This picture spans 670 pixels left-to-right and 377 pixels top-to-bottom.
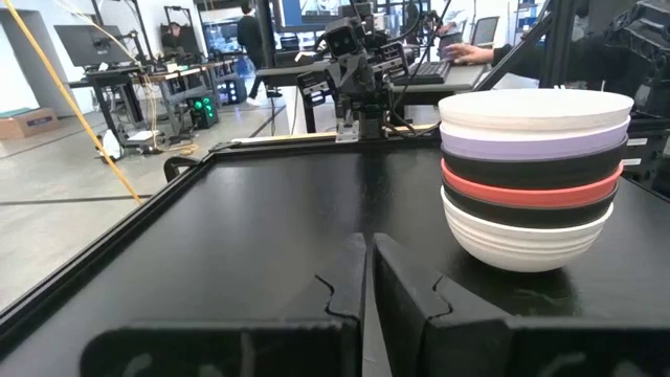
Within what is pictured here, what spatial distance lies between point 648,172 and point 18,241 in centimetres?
339.8

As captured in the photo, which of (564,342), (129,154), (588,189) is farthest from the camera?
(129,154)

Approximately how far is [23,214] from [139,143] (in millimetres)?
1597

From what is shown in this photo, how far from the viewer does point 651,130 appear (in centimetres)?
67.9

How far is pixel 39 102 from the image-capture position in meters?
5.259

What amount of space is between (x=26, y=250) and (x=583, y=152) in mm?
3056

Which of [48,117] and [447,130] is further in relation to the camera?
[48,117]

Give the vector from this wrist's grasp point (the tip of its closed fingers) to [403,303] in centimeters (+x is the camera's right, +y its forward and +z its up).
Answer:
(0.4, -3.7, -0.5)

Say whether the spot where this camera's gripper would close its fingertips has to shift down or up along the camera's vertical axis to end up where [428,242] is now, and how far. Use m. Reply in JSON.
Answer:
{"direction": "down", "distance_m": 0.042}

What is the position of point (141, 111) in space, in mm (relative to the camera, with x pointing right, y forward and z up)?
(-2646, 4546, 1081)

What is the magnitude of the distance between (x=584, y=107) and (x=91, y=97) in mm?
6192

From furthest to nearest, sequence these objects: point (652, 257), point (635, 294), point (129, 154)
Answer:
point (129, 154) → point (652, 257) → point (635, 294)

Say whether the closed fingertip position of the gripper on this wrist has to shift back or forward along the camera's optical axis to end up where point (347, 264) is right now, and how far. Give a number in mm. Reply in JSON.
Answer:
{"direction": "back", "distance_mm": 28}

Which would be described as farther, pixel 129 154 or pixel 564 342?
pixel 129 154

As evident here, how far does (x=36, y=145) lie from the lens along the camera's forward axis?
16.143 feet

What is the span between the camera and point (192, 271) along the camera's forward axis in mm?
399

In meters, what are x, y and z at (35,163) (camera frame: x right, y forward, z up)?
(-3.704, 4.103, 0.338)

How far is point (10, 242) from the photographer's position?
2.380 m

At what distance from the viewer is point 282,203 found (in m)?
0.539

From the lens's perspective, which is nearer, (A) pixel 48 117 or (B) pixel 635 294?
(B) pixel 635 294

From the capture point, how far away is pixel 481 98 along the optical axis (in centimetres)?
33.6

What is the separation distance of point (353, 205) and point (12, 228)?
10.694ft

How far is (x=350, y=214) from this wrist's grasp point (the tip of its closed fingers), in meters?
0.379

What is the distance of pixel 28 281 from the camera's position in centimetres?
193.0

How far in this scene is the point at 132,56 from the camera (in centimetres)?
398.7

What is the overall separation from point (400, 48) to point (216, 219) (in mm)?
396

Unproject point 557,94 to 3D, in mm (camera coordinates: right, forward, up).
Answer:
(215, 328, 94)
